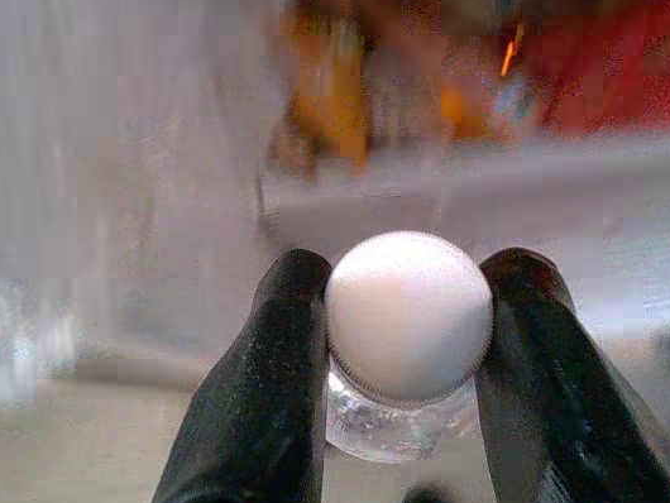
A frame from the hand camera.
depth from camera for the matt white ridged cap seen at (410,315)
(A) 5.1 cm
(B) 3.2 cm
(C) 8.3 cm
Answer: (C)
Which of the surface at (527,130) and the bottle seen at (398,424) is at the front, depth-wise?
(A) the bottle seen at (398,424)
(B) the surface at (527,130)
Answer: (A)
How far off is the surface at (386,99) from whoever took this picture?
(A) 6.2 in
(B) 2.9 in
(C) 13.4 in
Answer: (C)
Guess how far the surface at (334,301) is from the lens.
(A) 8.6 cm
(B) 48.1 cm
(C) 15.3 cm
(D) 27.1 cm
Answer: (A)
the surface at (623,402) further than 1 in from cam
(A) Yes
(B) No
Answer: (A)
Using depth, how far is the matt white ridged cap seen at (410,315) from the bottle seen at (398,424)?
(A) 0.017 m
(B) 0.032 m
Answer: (B)
